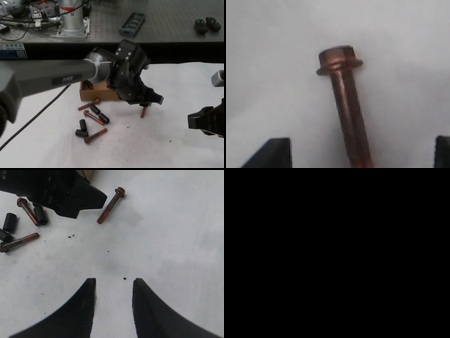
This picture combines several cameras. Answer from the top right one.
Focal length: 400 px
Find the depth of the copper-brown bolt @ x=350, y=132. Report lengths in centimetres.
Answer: 16.3 centimetres
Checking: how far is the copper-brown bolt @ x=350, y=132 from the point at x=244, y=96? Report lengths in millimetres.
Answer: 48 millimetres
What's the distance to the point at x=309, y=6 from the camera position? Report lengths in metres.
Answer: 0.183 metres
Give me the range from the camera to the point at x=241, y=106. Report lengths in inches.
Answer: 6.8 inches
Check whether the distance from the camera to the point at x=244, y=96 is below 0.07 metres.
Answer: Nope
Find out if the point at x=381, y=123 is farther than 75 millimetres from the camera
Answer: Yep
